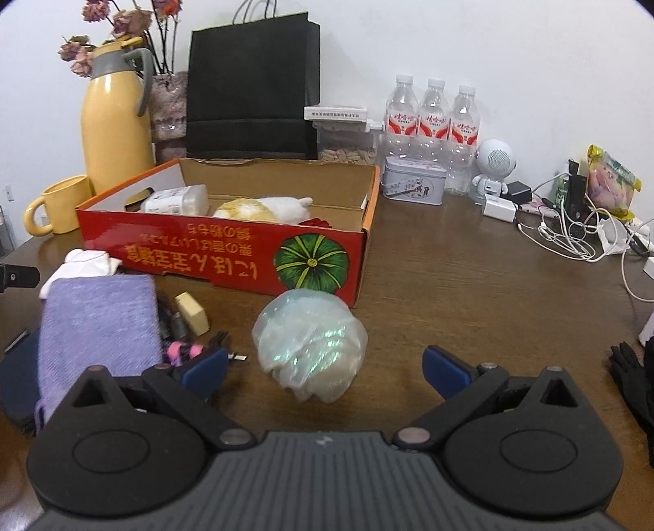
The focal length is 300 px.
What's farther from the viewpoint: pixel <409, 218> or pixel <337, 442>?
Comparing pixel <337, 442> and pixel <409, 218>, the more distant object is pixel <409, 218>.
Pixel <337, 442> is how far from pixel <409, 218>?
Pixel <337, 442> lies at a distance from pixel <409, 218> of about 40.4 centimetres.
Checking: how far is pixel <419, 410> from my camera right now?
From the lens, pixel <419, 410> is about 16.8 centimetres away.
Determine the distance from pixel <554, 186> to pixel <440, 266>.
Between pixel <554, 186> and pixel <440, 266>, the distance is 47.5 centimetres.
